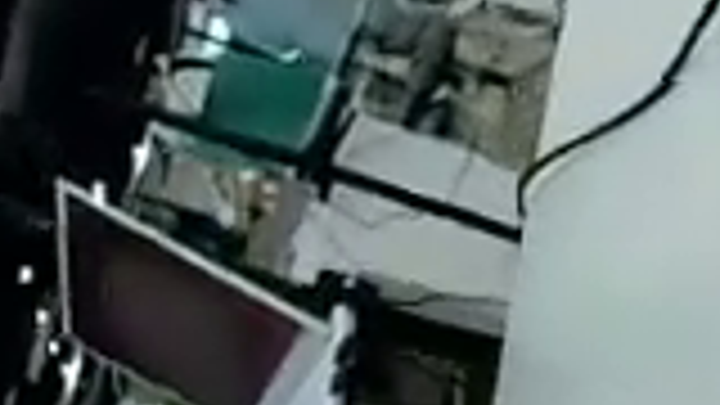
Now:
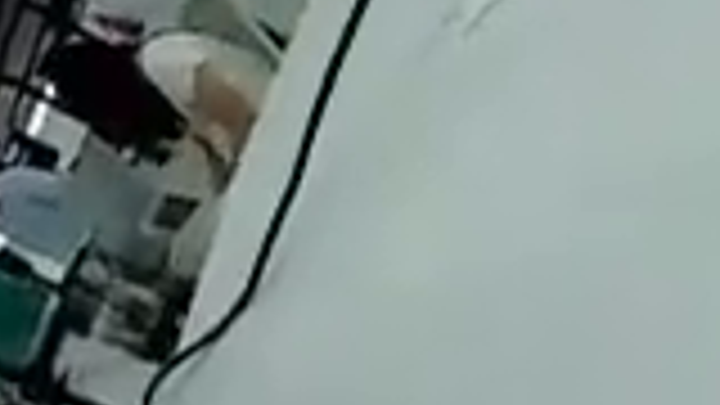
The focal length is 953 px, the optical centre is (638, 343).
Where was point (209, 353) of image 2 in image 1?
[602, 140]
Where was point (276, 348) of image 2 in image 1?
out of view
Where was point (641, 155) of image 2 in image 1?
out of view
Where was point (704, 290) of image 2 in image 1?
out of view
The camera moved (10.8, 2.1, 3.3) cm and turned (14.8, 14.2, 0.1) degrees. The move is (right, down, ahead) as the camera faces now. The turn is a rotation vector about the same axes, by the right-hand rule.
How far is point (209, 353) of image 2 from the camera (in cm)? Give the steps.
Match in image 1: (602, 140)
Lens distortion: too large to triangulate
Depth ≈ 60.5 cm
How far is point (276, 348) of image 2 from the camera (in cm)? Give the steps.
Match in image 1: out of view, so can't triangulate
Depth ≈ 45.8 cm
